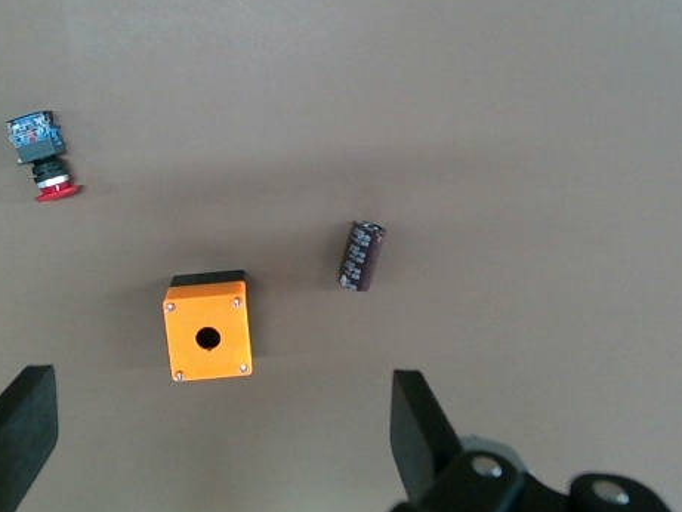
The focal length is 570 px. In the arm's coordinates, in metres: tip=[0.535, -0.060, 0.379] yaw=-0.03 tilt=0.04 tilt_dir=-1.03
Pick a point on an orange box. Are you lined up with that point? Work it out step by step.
Orange box: pixel (206, 305)
Where the gripper would land: (242, 177)
Offset right in the image ≈ -0.032 m
Offset up in the image ≈ -0.103 m
Image right, in the arm's axes = (cos(yaw), sin(yaw)) = (cos(-0.03), sin(-0.03)) = (1.000, -0.030)
Image up, in the arm's axes = (-sin(yaw), cos(yaw)) = (0.030, 1.000)
Move = offset right * image right + offset up * image up = -0.032 * (1.000, -0.030) + (-0.103) * (0.030, 1.000) = (-0.035, -0.102) m
Goal = tip + move = (0.535, -0.060) + (-0.035, -0.102) = (0.500, -0.162) m
Length of the move = sqrt((-0.035)^2 + (-0.102)^2) = 0.108 m
Lined up (within 0.02 m)? 0.108 >= 0.02, so no
